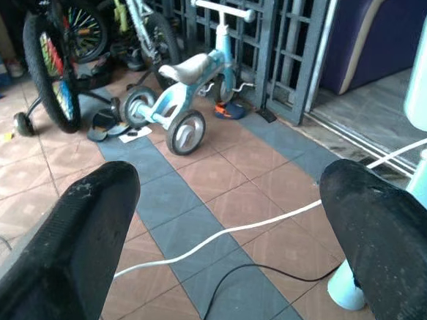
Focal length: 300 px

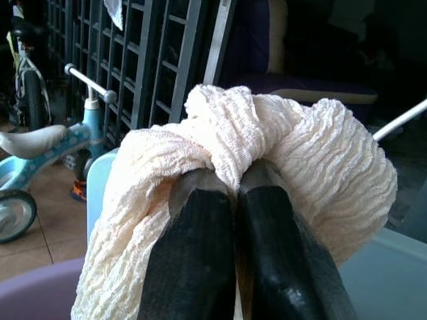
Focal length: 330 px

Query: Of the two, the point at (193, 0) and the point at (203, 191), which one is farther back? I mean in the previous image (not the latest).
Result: the point at (193, 0)
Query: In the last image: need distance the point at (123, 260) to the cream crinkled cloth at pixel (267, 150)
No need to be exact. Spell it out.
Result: five centimetres
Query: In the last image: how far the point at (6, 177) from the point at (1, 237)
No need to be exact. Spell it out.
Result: twenty-three centimetres
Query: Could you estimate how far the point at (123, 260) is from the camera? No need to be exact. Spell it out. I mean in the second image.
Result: nine centimetres
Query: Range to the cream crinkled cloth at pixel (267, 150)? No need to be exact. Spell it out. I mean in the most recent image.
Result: ten centimetres
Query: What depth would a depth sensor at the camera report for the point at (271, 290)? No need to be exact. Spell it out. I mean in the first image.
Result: seventy-seven centimetres
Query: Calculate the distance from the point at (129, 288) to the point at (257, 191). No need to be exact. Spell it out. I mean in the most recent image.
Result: four centimetres
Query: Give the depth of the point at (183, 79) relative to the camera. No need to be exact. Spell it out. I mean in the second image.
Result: ninety-seven centimetres
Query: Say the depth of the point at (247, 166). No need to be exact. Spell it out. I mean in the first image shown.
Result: one hundred thirteen centimetres
